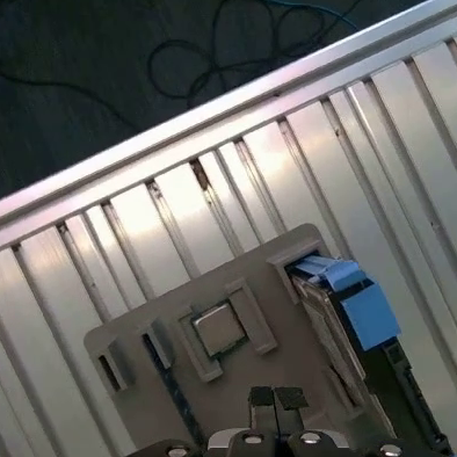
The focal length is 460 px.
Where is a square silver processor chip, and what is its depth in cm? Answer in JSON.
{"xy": [216, 329], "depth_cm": 35.7}
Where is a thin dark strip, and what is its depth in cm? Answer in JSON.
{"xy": [175, 391], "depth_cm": 35.2}
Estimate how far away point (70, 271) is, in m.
0.372
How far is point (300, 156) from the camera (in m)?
0.387
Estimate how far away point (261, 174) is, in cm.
37.9
